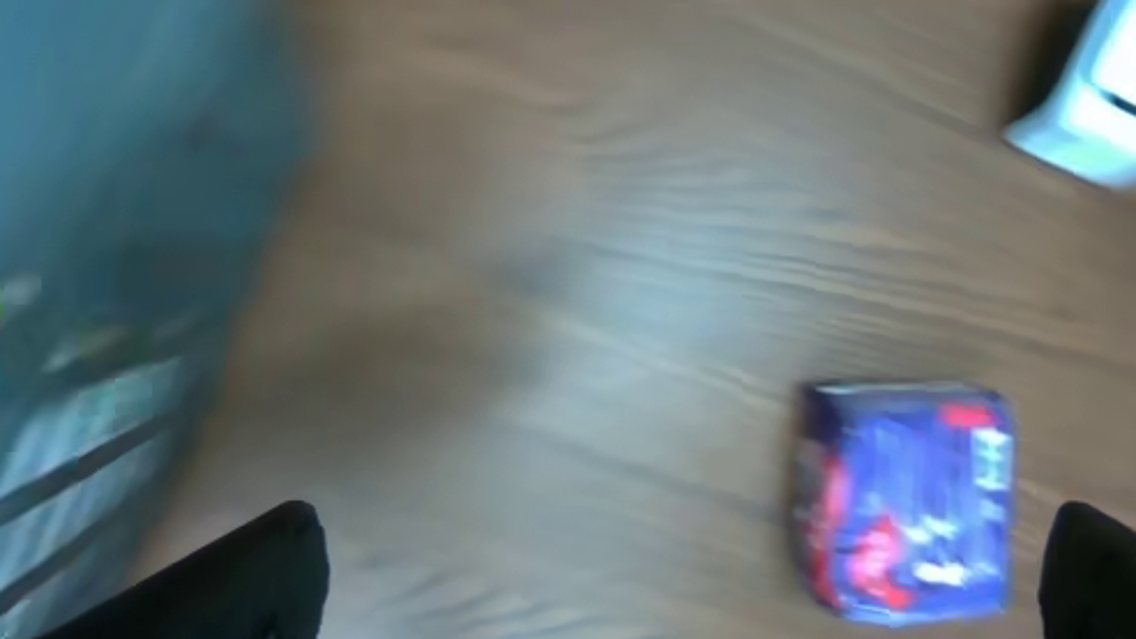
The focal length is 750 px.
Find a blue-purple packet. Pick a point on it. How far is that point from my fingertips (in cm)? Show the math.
Where the fingertips would meet: at (664, 544), depth ≈ 9.5 cm
Blue-purple packet: at (906, 499), depth ≈ 42.7 cm
Ahead = object depth − fingertip depth = 42.7 − 9.5 = 33.2 cm
Right of the fingertips ≈ 13.5 cm
Down from the fingertips ≈ 9.2 cm
Distance = √(ahead² + right² + down²) = √(33.2² + 13.5² + 9.2²) = 37.0 cm
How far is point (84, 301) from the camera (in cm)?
36.1
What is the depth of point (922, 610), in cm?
42.7
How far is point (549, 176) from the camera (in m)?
0.44
